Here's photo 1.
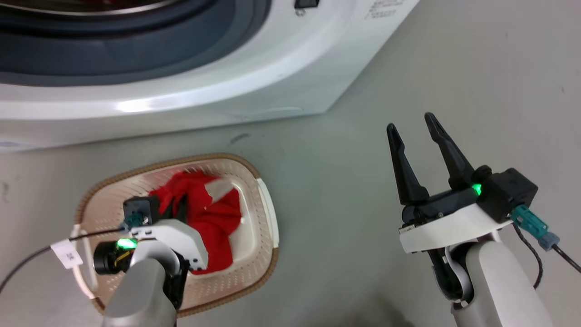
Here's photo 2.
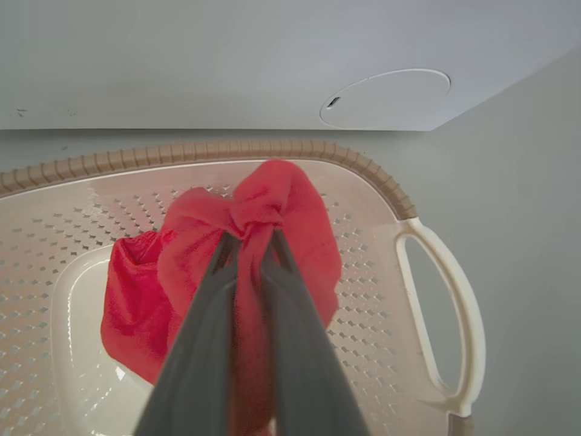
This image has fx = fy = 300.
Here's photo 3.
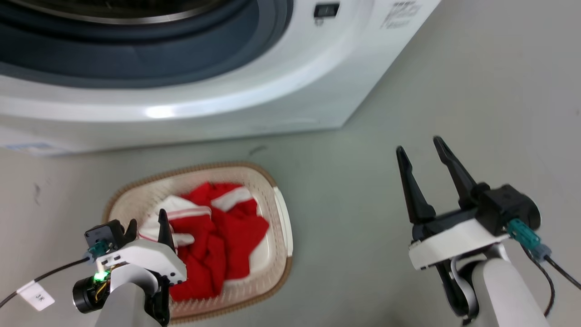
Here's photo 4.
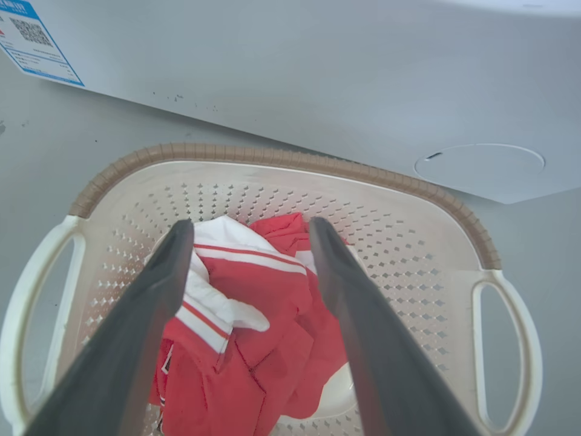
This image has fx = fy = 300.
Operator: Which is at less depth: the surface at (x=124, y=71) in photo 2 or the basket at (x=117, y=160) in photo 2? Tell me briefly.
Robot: The basket at (x=117, y=160) in photo 2, it seems.
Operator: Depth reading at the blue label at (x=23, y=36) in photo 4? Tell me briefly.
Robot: 9.2 inches, roughly.
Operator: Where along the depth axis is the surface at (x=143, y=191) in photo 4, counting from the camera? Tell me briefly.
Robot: Somewhere near 8.5 inches.
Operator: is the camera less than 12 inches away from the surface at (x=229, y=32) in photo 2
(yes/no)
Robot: yes
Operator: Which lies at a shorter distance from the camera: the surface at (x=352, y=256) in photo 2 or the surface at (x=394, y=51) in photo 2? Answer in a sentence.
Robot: The surface at (x=394, y=51) in photo 2 is closer.
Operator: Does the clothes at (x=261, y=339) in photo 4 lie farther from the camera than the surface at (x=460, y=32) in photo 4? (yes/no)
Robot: yes
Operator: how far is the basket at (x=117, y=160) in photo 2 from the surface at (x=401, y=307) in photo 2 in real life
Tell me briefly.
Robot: Estimated: 8.4 inches.
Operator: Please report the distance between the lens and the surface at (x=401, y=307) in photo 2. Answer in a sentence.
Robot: The depth is 8.8 inches.
